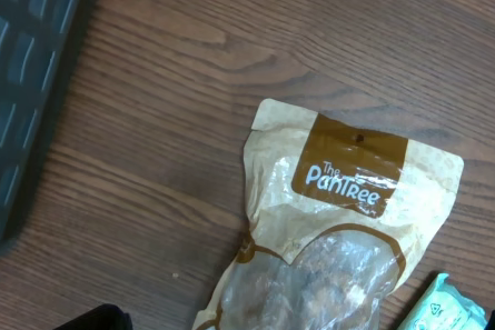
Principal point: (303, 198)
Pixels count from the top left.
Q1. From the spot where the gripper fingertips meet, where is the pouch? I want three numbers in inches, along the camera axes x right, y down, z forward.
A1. (0.6, 0.4, 5.9)

